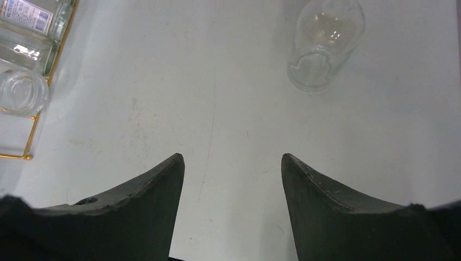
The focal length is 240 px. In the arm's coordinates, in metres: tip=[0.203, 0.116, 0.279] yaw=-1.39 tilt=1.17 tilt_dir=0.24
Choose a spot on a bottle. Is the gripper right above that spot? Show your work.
Bottle: pixel (330, 27)
Going straight down, the gripper lands at: (254, 183)
Offset right in the picture ≈ 0.115 m
Offset up in the picture ≈ 0.191 m
Picture right, in the arm's axes = (cos(yaw), sin(yaw)) = (cos(-1.39), sin(-1.39)) = (0.180, -0.984)
Picture up, in the arm's axes = (-sin(yaw), cos(yaw)) = (0.984, 0.180)
Move = offset right × picture right + offset up × picture up = 0.115 × (0.180, -0.984) + 0.191 × (0.984, 0.180) = (0.209, -0.079) m
Goal = tip + move = (0.203, 0.116) + (0.209, -0.079) = (0.412, 0.037) m
Distance to move = √(0.209² + (-0.079)²) = 0.223 m
Lined up (within 0.02 m)? 0.223 ≥ 0.02, so no
